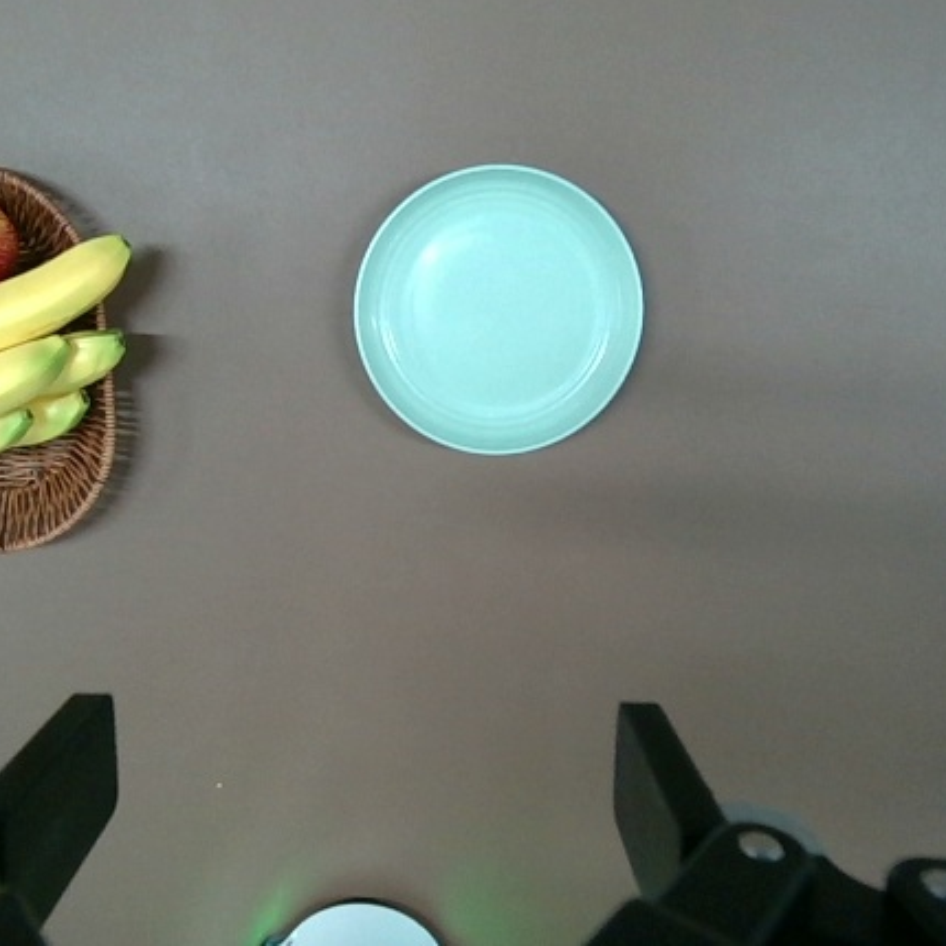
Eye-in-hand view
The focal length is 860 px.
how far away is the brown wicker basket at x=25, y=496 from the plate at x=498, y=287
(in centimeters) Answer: ~38.7 centimeters.
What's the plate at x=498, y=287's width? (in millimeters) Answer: ~201 millimeters.
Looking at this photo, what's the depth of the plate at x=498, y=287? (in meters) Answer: ~0.608 meters.
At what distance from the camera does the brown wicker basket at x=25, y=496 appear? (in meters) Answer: ~0.642 meters.
